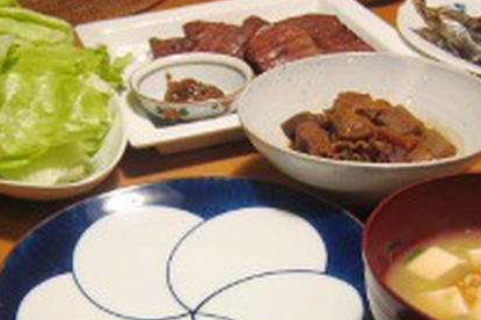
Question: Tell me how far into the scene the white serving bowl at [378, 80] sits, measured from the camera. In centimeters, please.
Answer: It's roughly 79.4 centimeters from the lens.

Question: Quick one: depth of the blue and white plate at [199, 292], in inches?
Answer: 26.8 inches or so.

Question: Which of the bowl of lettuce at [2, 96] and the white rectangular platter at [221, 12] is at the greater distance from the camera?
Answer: My answer is the white rectangular platter.

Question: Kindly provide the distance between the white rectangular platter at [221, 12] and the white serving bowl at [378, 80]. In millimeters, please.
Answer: Around 214 millimeters.

